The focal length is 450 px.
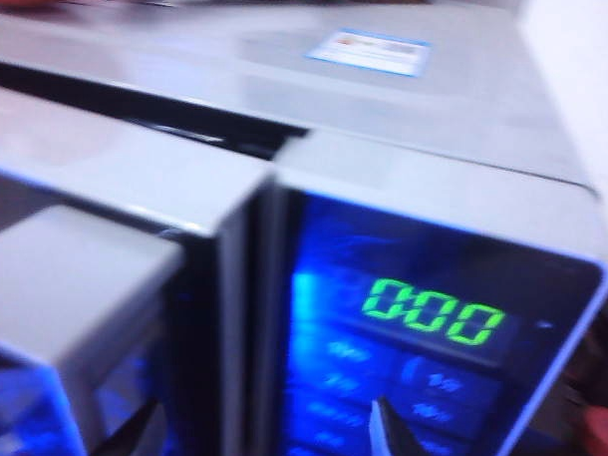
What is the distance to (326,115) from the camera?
15.0cm

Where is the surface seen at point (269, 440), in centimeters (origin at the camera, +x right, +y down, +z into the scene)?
(-1.3, 8.2, 17.6)

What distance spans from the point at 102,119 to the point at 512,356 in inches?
5.09

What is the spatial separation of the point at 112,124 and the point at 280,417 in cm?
11.4

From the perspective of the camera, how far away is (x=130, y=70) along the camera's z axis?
6.47 inches

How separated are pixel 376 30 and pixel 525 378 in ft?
0.665

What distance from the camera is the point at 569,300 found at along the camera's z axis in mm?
102

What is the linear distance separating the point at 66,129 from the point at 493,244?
0.114m

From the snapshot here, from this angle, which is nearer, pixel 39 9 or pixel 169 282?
pixel 169 282

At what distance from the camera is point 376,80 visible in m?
0.183

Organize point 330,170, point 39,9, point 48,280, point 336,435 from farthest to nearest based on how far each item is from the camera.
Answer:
point 39,9 > point 336,435 > point 330,170 > point 48,280

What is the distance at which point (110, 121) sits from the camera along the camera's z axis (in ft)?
0.429

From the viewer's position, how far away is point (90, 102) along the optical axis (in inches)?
6.18

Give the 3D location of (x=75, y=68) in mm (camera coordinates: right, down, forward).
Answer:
(-80, -56, 161)

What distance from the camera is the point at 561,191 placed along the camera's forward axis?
119mm

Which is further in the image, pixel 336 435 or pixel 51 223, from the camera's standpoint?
pixel 336 435

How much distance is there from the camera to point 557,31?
0.409 m

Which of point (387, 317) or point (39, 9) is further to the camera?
point (39, 9)

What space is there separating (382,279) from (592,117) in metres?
0.423

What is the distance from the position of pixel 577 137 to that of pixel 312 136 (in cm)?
41.3

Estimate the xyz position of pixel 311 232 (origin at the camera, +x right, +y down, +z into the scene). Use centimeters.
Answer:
(0.2, 0.1, 11.6)

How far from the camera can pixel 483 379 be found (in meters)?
0.123

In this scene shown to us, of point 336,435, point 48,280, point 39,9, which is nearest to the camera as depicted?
point 48,280
